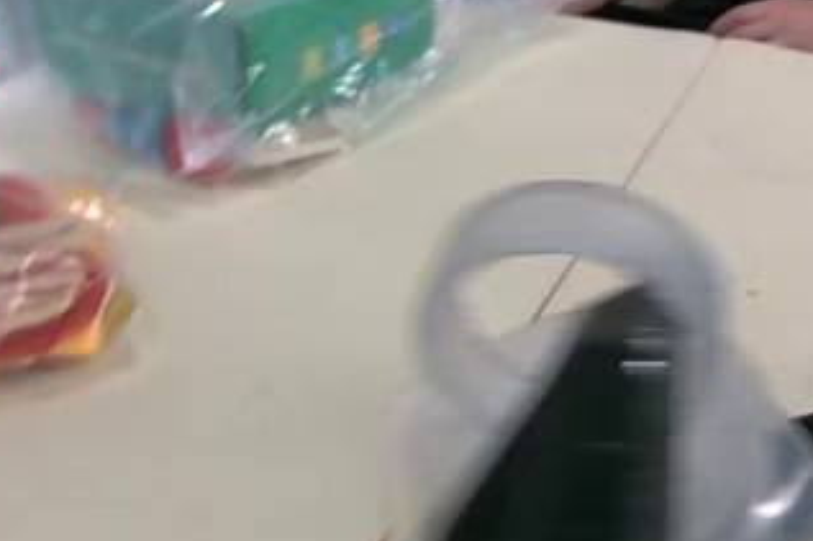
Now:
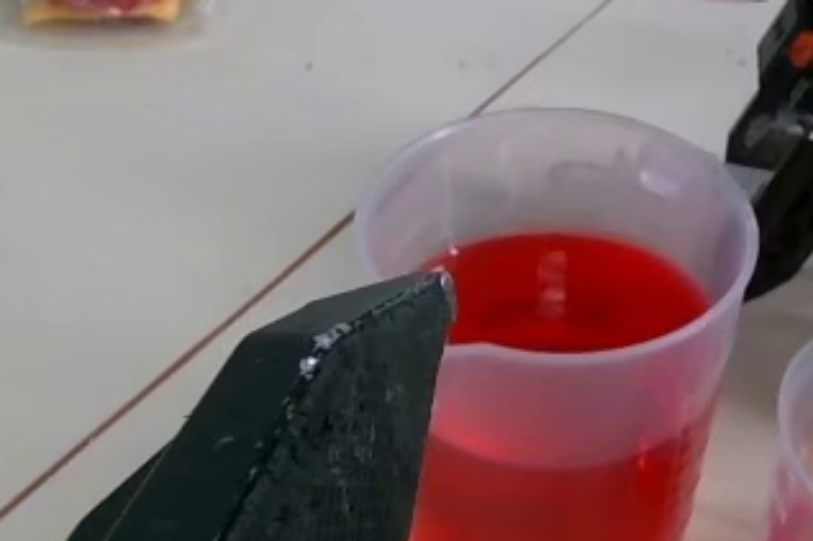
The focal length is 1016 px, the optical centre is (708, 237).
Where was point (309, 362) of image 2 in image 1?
on the gripper
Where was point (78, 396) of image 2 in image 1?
out of view
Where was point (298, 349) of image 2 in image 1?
on the gripper
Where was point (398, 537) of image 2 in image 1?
on the gripper
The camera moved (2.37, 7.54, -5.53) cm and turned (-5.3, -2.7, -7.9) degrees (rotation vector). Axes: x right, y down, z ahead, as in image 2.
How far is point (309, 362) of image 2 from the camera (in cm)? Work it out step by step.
Same point in image 1: it moves with the camera, so can't triangulate
Depth by eye ≈ 7.2 cm
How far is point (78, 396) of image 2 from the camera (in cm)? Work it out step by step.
Same point in image 1: out of view, so can't triangulate
Depth by eye ≈ 29.5 cm
